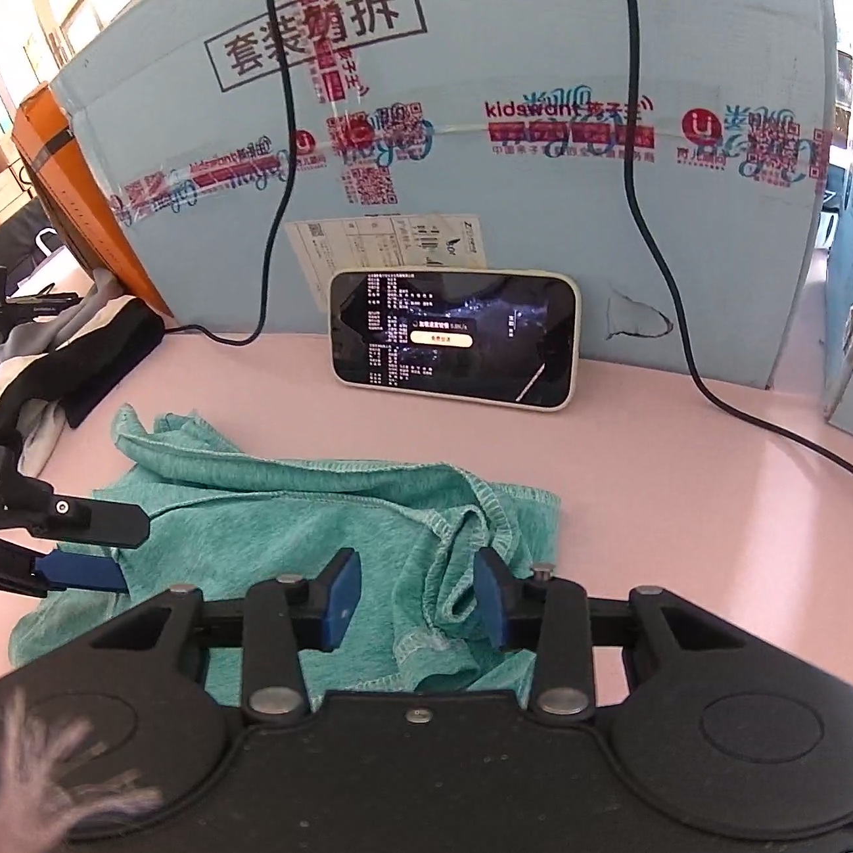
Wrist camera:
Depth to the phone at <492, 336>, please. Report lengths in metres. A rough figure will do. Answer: roughly 0.25 metres
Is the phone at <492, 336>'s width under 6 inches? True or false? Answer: true
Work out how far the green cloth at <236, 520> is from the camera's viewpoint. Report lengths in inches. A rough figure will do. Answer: roughly 9 inches
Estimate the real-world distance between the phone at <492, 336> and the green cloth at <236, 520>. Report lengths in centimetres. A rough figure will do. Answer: roughly 16 centimetres
